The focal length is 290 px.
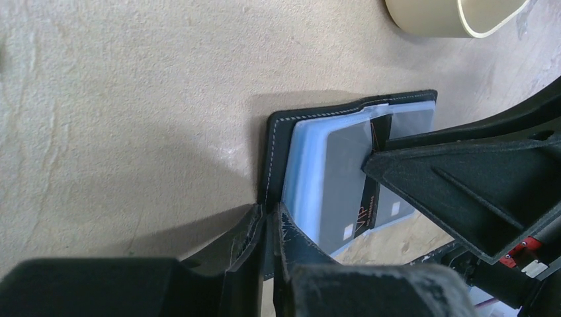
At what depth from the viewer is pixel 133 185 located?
0.111m

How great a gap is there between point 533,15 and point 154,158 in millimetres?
365

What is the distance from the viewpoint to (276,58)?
0.425 ft

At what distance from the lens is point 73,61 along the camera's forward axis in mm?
89

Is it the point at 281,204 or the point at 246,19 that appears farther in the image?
the point at 281,204

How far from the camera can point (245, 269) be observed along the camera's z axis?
0.072 meters

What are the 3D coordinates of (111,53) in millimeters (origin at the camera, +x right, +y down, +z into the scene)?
(-58, -36, 94)

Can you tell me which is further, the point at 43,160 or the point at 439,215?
the point at 439,215

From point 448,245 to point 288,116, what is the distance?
31.2cm

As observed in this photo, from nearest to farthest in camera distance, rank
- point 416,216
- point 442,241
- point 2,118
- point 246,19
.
1. point 2,118
2. point 246,19
3. point 416,216
4. point 442,241

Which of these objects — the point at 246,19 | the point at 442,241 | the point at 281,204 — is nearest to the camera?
the point at 246,19

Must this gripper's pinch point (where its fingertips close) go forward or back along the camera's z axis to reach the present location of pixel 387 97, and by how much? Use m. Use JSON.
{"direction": "forward", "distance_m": 0.031}

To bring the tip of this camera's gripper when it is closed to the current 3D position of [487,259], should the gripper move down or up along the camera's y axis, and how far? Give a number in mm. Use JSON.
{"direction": "down", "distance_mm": 25}

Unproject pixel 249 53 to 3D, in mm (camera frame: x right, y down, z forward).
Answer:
(-15, -46, 121)

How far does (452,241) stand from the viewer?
35.1cm

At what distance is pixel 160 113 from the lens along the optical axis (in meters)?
0.108

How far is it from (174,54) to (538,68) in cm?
41.5

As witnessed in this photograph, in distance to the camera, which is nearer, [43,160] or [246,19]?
[43,160]

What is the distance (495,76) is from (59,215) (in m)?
0.347

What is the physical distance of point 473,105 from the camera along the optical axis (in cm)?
26.2

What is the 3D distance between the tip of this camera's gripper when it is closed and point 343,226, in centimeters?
5.8

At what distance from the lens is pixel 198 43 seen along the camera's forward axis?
0.356ft

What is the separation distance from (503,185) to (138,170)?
171 millimetres

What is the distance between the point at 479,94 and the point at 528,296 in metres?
0.261

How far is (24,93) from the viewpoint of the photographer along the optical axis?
8.5 centimetres

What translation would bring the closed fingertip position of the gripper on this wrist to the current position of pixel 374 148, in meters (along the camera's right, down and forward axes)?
(0.064, -0.033, 0.030)

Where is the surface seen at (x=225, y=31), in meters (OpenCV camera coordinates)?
(-0.024, -0.052, 0.113)
